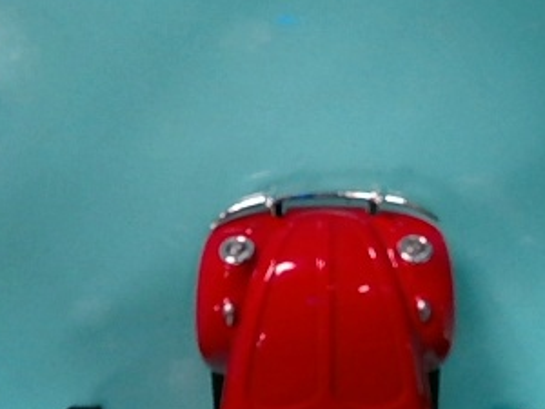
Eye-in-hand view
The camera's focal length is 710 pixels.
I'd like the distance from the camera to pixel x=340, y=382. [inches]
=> 4.6
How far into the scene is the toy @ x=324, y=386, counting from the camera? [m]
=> 0.117
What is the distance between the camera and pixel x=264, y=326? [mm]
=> 118
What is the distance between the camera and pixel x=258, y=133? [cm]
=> 13.6
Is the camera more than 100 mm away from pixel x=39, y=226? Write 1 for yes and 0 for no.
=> 1
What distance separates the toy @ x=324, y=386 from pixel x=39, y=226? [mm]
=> 66
